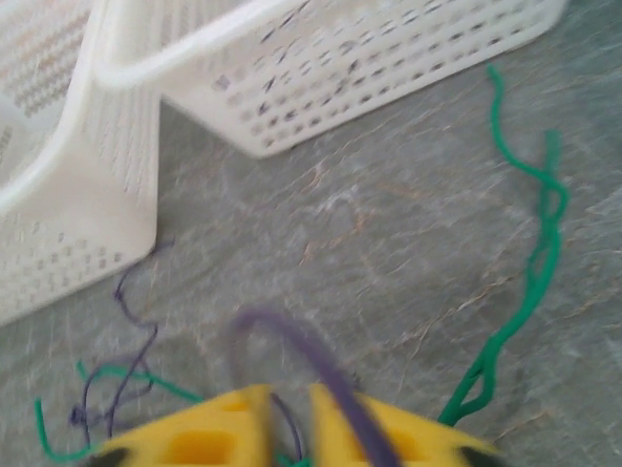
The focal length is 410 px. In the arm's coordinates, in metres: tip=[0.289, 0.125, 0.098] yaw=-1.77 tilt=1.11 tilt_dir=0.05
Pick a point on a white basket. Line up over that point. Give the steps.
White basket: pixel (55, 231)
Where the gripper would land: (389, 453)
Error right in the picture ≈ -0.141 m
Error up in the picture ≈ 0.101 m
Picture right, in the arm's axes = (cos(yaw), sin(yaw)) = (cos(-1.77), sin(-1.77)) = (-0.198, -0.980)
Picture up, in the arm's axes = (-sin(yaw), cos(yaw)) = (0.980, -0.198)
Move = error right × picture right + error up × picture up = -0.141 × (-0.198, -0.980) + 0.101 × (0.980, -0.198) = (0.127, 0.118) m
Goal = tip + move = (0.289, 0.125) + (0.127, 0.118) = (0.416, 0.243) m
Length of the move = √(0.127² + 0.118²) = 0.173 m
Lined up before moving (within 0.02 m)? 0.173 ≥ 0.02, so no
